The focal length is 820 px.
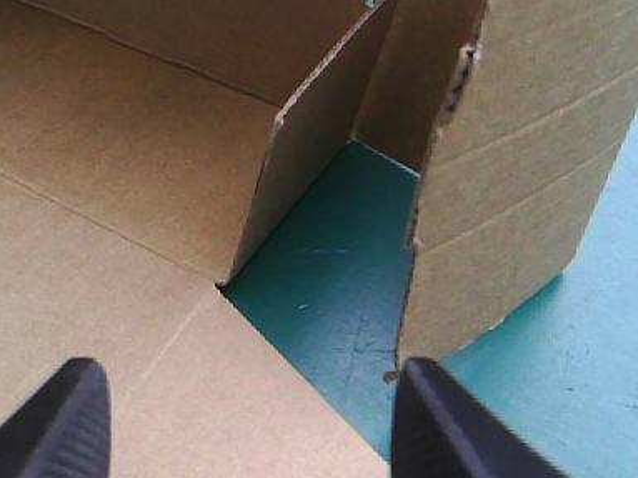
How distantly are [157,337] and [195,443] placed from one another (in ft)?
0.136

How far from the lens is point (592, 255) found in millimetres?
316

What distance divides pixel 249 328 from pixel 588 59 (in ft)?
0.461

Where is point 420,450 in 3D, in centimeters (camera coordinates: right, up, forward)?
(1.3, -2.6, 10.7)

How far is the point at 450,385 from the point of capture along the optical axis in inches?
4.36

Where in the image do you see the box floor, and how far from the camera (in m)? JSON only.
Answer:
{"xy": [39, 124], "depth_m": 0.344}

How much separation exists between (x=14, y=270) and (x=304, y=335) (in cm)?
10.9

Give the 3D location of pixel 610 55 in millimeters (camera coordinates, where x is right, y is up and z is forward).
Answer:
(74, 47, 219)

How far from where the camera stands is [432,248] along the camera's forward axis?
220 mm

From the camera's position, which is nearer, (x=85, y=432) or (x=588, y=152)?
(x=85, y=432)

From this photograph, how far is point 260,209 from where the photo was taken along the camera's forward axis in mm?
277

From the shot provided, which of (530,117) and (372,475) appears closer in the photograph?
(530,117)

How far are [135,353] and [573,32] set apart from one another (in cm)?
17.0

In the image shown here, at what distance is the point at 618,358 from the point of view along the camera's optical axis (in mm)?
292

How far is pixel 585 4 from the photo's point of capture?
0.629 ft

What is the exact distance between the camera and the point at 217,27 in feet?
1.151

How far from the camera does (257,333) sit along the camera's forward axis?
0.286 metres

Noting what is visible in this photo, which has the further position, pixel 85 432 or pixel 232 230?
pixel 232 230
